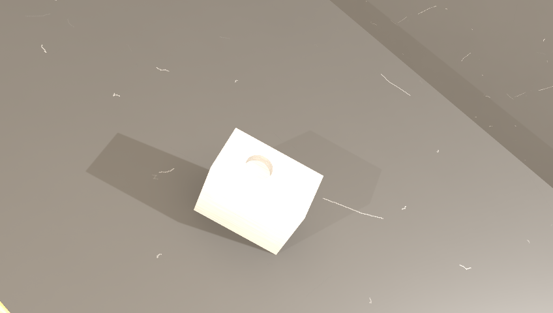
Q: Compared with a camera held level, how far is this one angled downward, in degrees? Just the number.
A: 52
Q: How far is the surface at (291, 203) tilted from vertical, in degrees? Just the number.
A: 90
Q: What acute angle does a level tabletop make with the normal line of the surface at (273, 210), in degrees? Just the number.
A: 0
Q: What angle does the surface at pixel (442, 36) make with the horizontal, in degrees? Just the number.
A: 90
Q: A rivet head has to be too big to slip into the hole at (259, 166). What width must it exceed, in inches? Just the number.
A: 0.7
